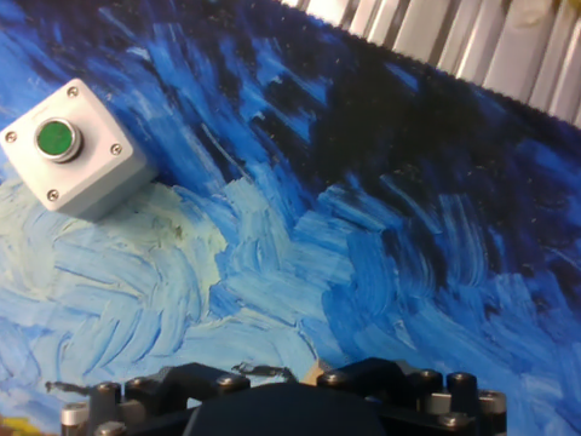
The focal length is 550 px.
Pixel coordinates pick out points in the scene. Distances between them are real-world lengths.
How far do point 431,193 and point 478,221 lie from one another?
4.1 cm

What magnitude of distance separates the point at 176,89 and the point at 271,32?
0.282 feet

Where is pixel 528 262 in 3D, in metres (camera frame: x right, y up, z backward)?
(0.180, -0.033, -0.416)

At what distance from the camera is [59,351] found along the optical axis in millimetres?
436

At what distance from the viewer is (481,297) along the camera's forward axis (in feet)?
1.373

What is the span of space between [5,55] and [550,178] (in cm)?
43.0

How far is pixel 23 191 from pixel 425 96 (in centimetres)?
32.1

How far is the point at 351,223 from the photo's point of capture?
42.1cm

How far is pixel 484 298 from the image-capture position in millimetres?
418

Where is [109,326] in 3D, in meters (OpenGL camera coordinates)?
(-0.142, -0.085, -0.433)

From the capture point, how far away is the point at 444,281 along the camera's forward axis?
16.51 inches

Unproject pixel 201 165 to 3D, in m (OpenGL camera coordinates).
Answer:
(-0.069, 0.041, -0.425)

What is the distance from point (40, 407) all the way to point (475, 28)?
44.8cm

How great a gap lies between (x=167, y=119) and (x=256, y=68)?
7.9cm

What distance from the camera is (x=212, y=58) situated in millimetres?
423

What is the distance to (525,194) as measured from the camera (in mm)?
414

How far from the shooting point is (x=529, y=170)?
414mm

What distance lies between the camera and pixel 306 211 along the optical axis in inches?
16.63
